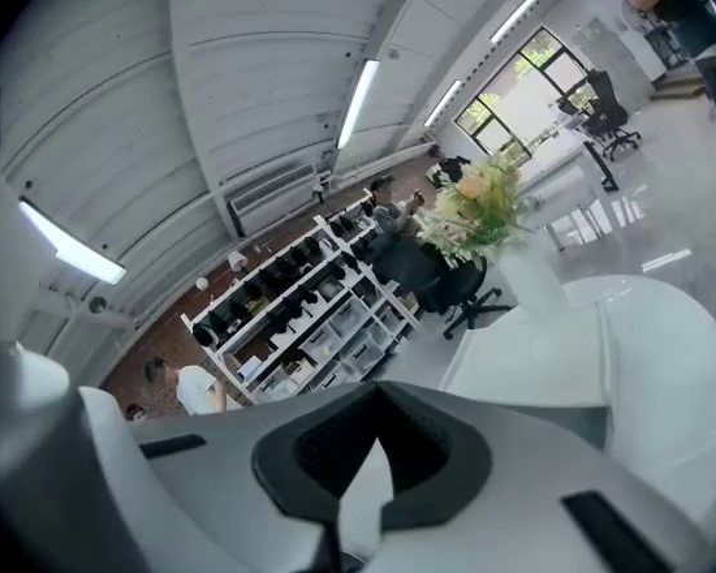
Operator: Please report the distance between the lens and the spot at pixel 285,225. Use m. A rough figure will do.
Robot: 3.00 m
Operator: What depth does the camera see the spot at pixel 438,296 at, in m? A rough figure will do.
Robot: 1.31 m
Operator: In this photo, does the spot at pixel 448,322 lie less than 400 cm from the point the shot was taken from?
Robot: yes
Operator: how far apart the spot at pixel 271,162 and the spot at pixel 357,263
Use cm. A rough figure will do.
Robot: 168 cm
